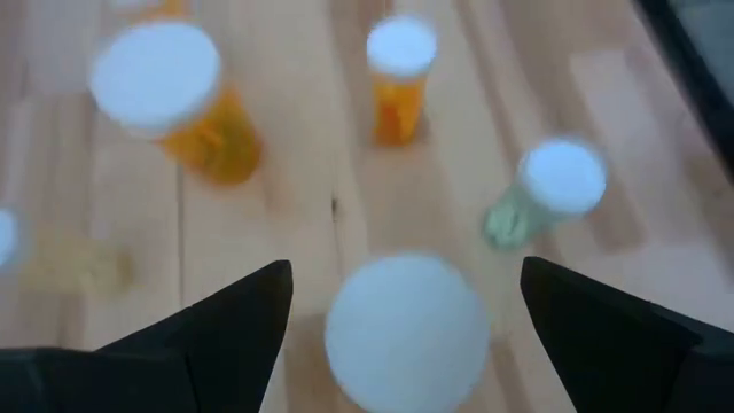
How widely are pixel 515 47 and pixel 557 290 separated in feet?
0.558

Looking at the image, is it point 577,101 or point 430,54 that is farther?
point 577,101

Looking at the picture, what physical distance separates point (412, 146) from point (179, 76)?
10.9cm

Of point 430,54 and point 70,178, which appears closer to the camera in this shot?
point 430,54

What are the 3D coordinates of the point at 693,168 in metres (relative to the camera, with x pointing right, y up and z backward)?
(0.162, 0.021, -0.184)

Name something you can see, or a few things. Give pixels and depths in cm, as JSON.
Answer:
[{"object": "white-capped bottle", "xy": [406, 330], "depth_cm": 10.2}]

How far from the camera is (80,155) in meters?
0.194

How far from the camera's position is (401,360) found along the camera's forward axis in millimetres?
100

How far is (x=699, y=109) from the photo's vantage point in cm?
19.5

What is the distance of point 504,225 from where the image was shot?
0.167m

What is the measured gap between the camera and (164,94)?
0.415 feet

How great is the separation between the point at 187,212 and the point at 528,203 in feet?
0.508

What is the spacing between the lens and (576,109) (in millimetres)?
196

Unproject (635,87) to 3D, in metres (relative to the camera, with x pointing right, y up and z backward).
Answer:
(0.144, 0.067, -0.200)

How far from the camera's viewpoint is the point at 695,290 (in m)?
0.165

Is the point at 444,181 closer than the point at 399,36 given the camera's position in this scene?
No

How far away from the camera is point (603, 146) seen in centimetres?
18.9

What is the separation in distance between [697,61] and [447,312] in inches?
8.62
